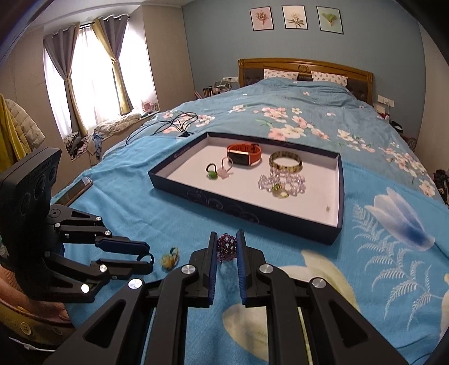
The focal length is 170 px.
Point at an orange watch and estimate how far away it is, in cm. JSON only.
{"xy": [242, 154], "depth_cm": 29.8}
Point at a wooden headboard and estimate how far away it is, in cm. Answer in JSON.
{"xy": [250, 67], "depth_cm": 186.8}
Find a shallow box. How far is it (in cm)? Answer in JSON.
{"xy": [312, 214], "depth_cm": 20.7}
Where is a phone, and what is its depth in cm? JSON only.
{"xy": [77, 190], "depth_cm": 31.9}
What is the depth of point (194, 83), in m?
2.543
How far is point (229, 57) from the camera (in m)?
1.957
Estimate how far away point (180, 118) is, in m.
1.016
